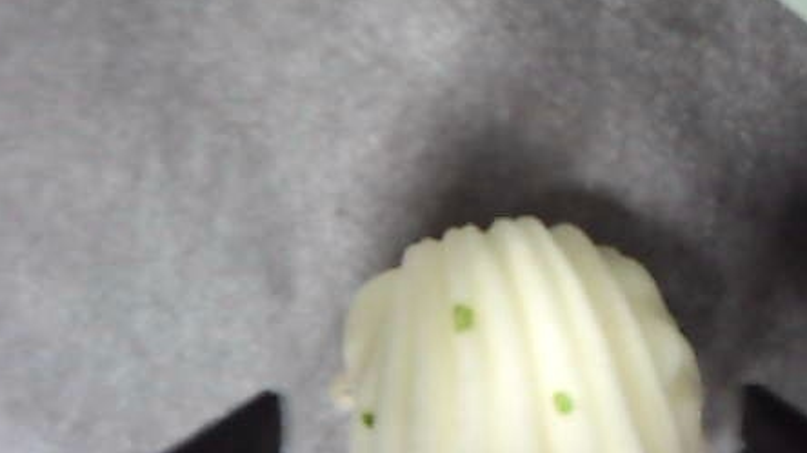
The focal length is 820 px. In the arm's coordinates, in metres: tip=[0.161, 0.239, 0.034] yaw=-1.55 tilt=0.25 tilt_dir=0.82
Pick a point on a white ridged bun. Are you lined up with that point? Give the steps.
White ridged bun: at (522, 413)
Where the gripper would land: (515, 416)
Gap right in the picture ≈ 0.004 m
Gap up in the picture ≈ 0.009 m
Picture right, in the arm's axes = (cos(yaw), sin(yaw)) = (cos(-1.55), sin(-1.55)) = (0.021, -1.000)
Picture up, in the arm's axes = (-sin(yaw), cos(yaw)) = (1.000, 0.021)
Move = gap right × picture right + gap up × picture up = 0.004 × (0.021, -1.000) + 0.009 × (1.000, 0.021) = (0.009, -0.004) m
Target = tip + move = (0.161, 0.239) + (0.009, -0.004) = (0.170, 0.235) m
Distance to move = √(0.009² + (-0.004)²) = 0.010 m
Lined up (within 0.02 m)? 0.010 < 0.02, so yes
